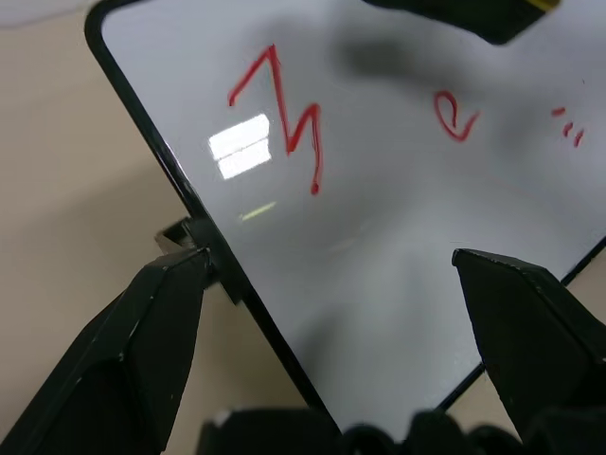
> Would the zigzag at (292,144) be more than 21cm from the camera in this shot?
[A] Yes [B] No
B
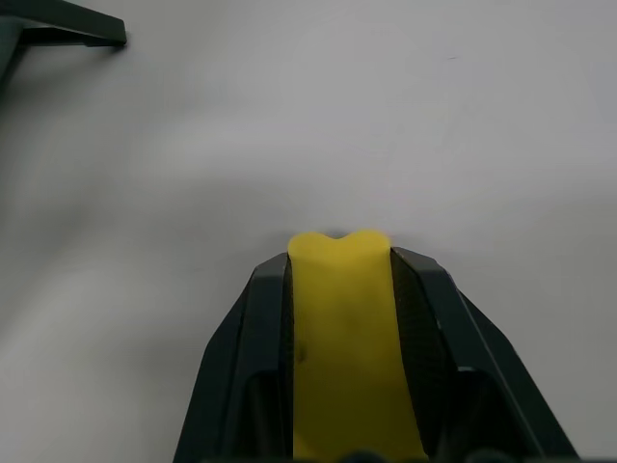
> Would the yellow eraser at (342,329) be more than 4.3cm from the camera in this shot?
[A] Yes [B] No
A
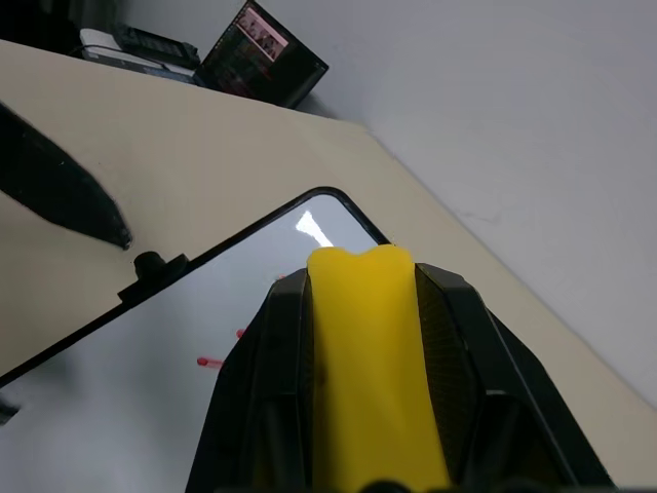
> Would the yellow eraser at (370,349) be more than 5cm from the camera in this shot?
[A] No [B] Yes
B
